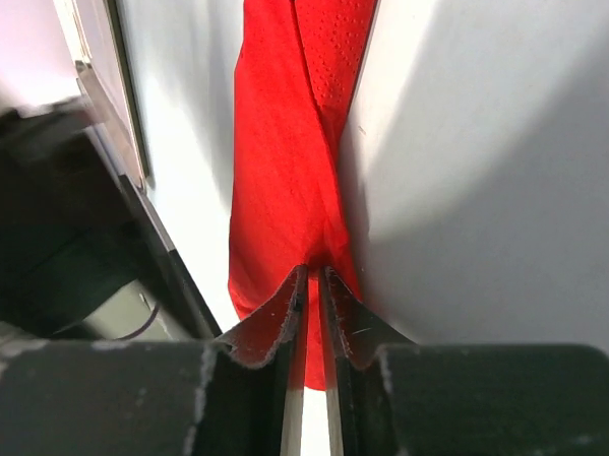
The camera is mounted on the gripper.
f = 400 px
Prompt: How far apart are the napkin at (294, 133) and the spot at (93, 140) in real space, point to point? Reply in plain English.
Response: The napkin at (294, 133) and the spot at (93, 140) are 79 mm apart.

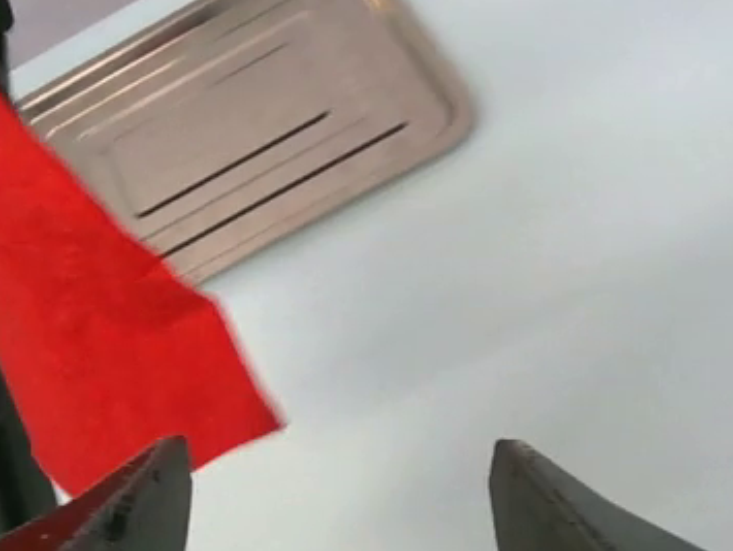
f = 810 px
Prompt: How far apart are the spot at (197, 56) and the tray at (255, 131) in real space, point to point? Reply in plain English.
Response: The spot at (197, 56) and the tray at (255, 131) are 103 mm apart.

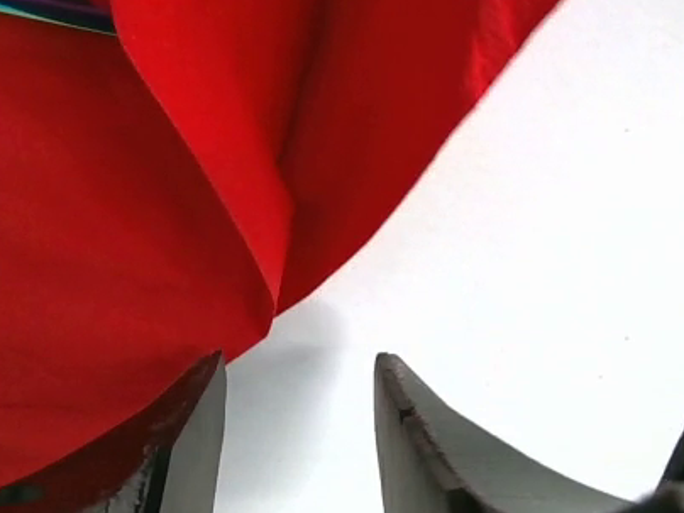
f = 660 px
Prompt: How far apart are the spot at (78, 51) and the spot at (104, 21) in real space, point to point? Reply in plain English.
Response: The spot at (78, 51) and the spot at (104, 21) are 8 mm apart.

